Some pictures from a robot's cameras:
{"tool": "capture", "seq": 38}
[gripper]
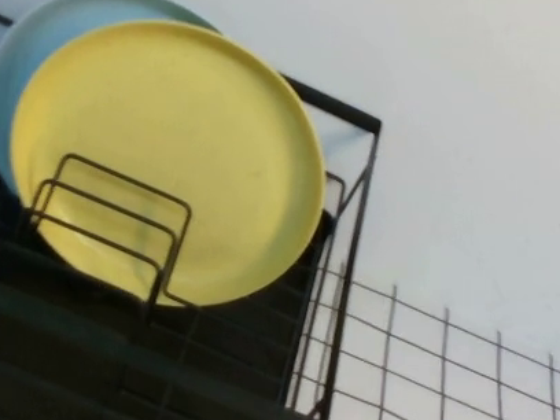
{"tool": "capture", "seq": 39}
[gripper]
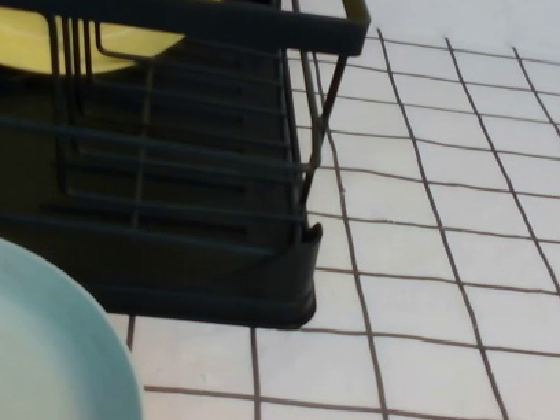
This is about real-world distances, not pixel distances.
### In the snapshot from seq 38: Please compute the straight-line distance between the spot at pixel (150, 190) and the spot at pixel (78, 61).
about 8.5 centimetres

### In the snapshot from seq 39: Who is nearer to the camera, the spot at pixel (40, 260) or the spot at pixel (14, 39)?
the spot at pixel (40, 260)

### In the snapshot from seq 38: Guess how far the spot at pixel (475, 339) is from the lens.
about 68.7 centimetres

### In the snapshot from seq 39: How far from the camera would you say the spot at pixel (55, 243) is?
about 32.1 centimetres

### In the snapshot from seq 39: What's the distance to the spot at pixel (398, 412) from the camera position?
about 31.8 centimetres

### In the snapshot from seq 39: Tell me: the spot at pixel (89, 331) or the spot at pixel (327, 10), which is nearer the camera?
the spot at pixel (89, 331)

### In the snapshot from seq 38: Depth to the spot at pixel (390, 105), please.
about 58.9 centimetres

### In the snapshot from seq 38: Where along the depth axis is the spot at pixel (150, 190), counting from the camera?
about 50.3 centimetres

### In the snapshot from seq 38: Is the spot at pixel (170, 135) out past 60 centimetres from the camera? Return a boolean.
false

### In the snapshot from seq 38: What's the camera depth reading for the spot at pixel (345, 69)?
about 57.8 centimetres

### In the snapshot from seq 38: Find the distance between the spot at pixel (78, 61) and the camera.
about 47.9 centimetres

